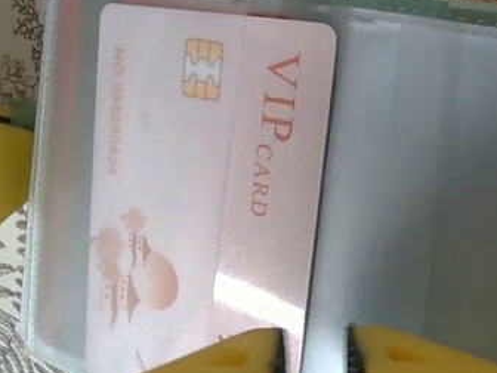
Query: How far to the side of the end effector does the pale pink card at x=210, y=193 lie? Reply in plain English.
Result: 2.1 cm to the left, more or less.
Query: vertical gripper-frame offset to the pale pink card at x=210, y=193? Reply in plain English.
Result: Shift 1.3 cm up to line up.
